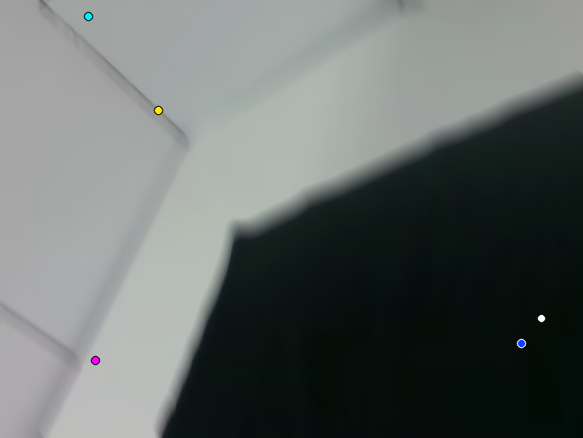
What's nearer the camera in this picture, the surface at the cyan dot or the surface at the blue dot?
The surface at the blue dot is nearer the lens.
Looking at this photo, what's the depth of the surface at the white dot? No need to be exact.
I'd say 47 centimeters.
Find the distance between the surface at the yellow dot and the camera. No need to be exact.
Maybe 111 centimeters.
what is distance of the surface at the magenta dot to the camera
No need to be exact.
Close to 89 centimeters.
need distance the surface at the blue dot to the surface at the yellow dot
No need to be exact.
Estimated: 75 centimeters.
